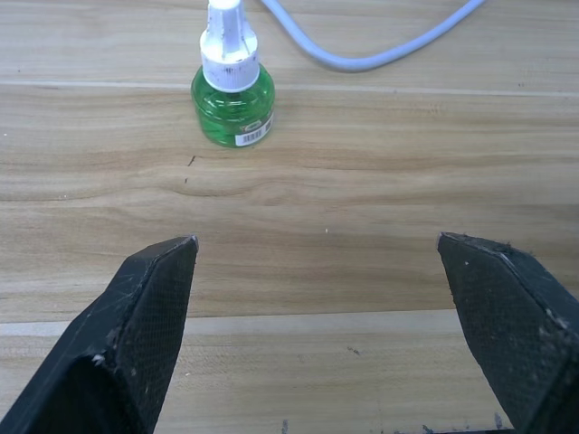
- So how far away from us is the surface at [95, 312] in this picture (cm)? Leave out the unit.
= 6.3
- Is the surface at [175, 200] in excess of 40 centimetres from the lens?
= no
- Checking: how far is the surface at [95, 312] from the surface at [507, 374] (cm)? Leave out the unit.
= 8.0
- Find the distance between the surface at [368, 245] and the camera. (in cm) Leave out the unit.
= 19.4
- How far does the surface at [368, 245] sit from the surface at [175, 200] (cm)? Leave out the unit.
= 10.8
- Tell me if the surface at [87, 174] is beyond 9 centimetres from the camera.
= yes
